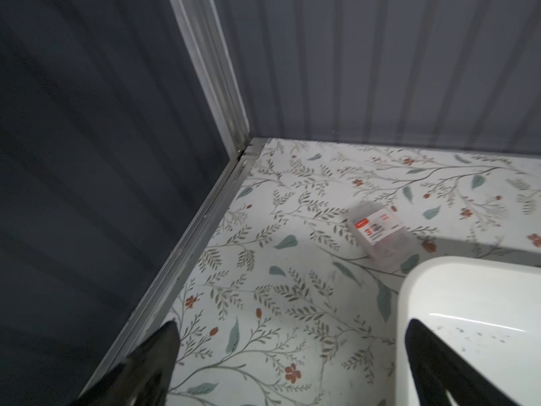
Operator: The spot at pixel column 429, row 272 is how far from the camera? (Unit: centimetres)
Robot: 17.8 cm
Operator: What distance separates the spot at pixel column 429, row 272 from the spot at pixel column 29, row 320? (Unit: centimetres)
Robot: 36.2 cm
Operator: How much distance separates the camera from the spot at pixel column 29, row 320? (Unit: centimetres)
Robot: 23.3 cm
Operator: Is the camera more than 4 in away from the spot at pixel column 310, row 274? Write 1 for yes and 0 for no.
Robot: 1
